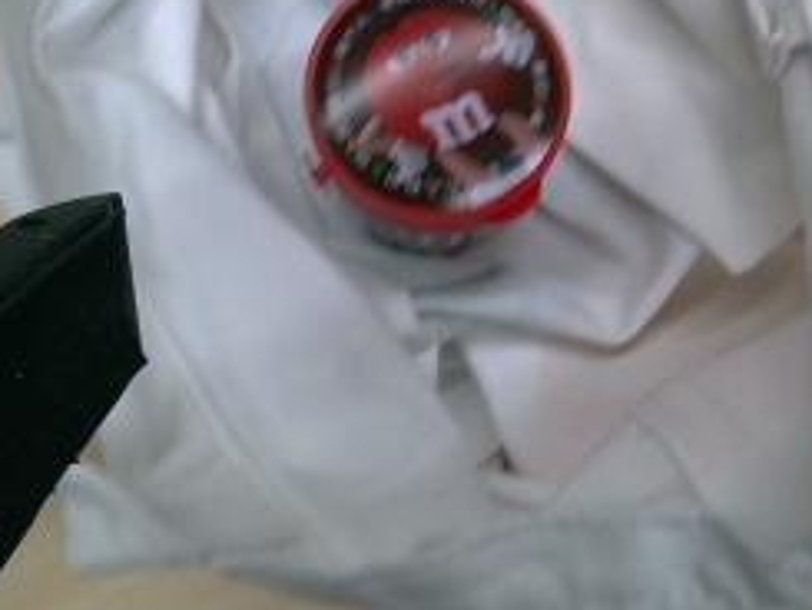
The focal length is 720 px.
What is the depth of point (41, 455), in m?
0.071
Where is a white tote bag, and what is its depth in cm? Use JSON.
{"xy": [541, 426], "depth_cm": 20.7}
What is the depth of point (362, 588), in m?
0.133
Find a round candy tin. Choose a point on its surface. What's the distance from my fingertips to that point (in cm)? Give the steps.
Where the fingertips would meet: pixel (501, 232), depth ≈ 11.2 cm
Round candy tin: pixel (439, 71), depth ≈ 17.0 cm
Forward = object depth - fingertip depth = 17.0 - 11.2 = 5.8 cm
Right of the fingertips ≈ -1.0 cm
Down from the fingertips ≈ -3.7 cm
Straight-line distance = √(forward² + right² + down²) = √(5.8² + (-1.0)² + (-3.7)²) = 7.0 cm
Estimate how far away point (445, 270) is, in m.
0.220
